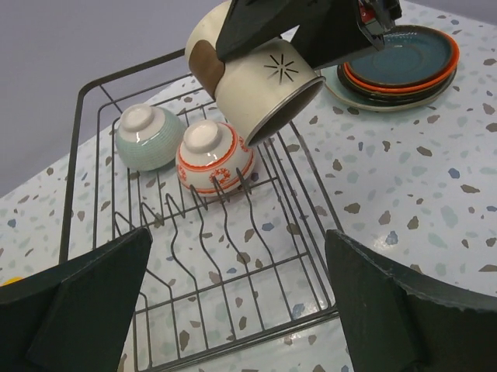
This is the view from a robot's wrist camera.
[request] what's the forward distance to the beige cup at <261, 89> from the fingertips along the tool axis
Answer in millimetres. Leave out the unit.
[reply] 95
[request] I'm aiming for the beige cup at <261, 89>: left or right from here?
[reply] right
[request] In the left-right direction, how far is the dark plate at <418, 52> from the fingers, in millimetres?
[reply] 251 to the right
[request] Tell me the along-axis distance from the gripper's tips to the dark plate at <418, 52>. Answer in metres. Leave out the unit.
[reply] 0.357
